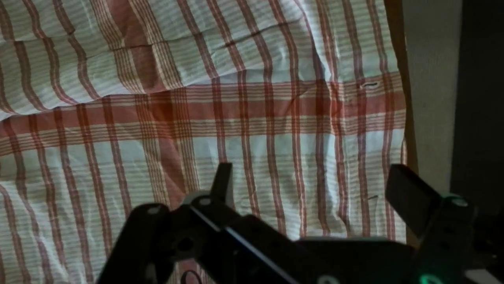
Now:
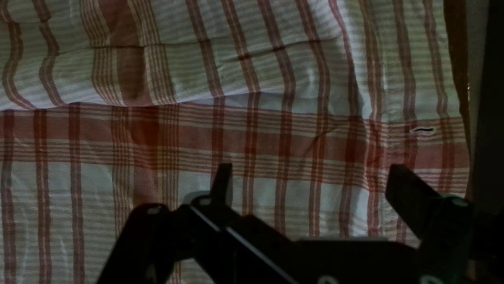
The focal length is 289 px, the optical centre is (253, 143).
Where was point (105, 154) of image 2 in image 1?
[135, 131]
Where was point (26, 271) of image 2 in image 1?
[91, 223]
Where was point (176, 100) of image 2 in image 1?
[183, 84]
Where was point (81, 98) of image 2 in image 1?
[112, 91]
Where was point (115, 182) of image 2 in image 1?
[146, 152]
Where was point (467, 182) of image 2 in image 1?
[405, 119]
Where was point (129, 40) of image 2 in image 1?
[139, 40]
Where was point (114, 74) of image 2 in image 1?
[134, 70]
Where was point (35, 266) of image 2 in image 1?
[97, 219]
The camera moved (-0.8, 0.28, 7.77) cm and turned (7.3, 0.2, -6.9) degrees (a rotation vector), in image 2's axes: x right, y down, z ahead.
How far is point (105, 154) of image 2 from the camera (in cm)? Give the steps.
Same point in image 1: (135, 131)
Lens distortion: small
Corrected for the turn = (135, 131) rotated by (-7.3, -0.2, 6.9) degrees = (134, 154)
Shift in x = 134 − 105 = 29 px
Pixels from centre = 134 − 253 = -119 px
Depth = (focal length × move right − pixels from centre × move ahead) / shift = (289 × (-0.8) − (-119) × 7.77) / 29 = (-231.2 − (-924.63)) / 29 = 693.43 / 29 = 23.9 cm
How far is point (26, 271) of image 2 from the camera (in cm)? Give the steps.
Same point in image 1: (91, 223)
Lens distortion: small
Corrected for the turn = (91, 223) rotated by (-7.3, -0.2, 6.9) degrees = (72, 243)
Shift in x = 72 − 26 = 46 px
Pixels from centre = 72 − 253 = -181 px
Depth = (focal length × move right − pixels from centre × move ahead) / shift = (289 × (-0.8) − (-181) × 7.77) / 46 = (-231.2 − (-1406.37)) / 46 = 1175.17 / 46 = 25.5 cm
